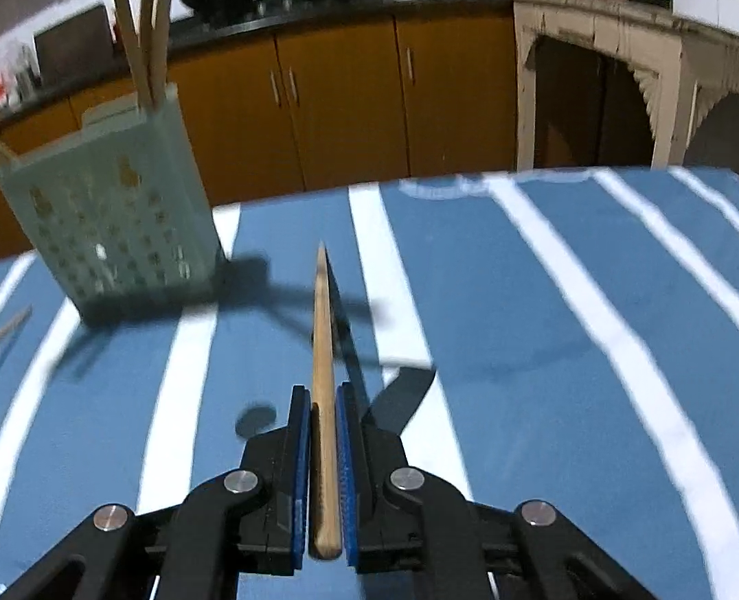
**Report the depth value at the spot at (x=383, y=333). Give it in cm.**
25.6

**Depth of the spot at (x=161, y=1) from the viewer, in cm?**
14.6

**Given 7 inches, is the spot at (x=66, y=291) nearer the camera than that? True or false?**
False

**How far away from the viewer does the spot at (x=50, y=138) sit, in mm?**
1158

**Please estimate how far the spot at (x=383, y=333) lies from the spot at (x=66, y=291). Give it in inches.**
9.4

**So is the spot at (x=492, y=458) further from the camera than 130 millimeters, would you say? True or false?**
True

